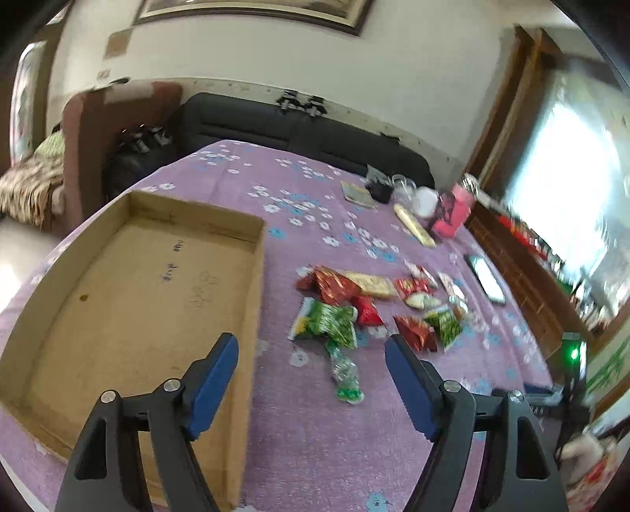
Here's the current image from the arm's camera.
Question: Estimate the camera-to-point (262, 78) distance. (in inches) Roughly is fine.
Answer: 51

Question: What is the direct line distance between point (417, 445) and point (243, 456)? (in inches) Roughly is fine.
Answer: 6

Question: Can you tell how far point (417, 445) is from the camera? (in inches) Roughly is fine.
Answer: 7

